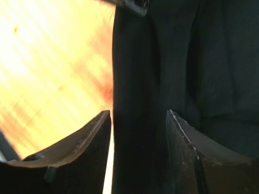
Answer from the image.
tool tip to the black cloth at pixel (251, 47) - 9.8cm
